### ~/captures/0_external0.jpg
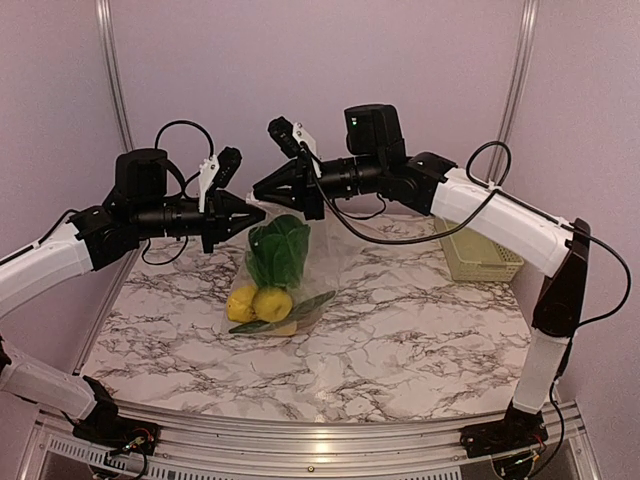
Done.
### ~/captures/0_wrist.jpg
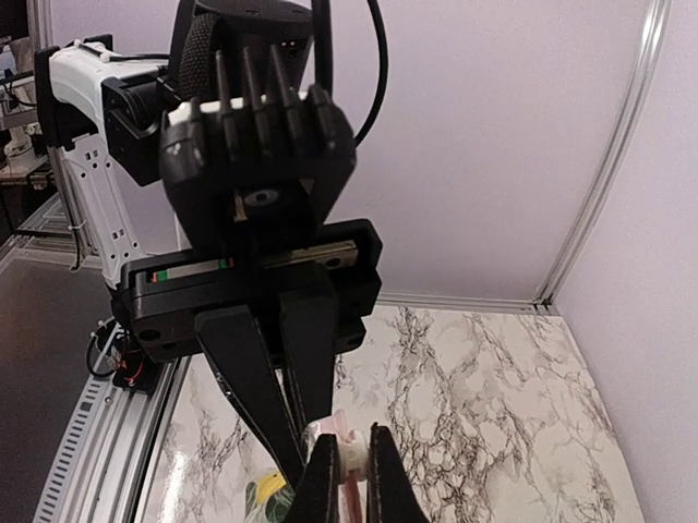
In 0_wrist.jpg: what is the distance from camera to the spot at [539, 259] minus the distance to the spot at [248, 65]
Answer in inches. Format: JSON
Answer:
{"value_in": 25.8}
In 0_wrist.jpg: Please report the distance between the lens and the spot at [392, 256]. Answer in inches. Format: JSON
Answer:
{"value_in": 28.3}
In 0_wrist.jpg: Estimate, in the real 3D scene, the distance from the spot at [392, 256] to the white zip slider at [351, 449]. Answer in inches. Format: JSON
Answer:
{"value_in": 25.1}
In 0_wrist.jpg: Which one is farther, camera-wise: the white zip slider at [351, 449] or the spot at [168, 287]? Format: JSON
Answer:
{"value": "spot at [168, 287]"}
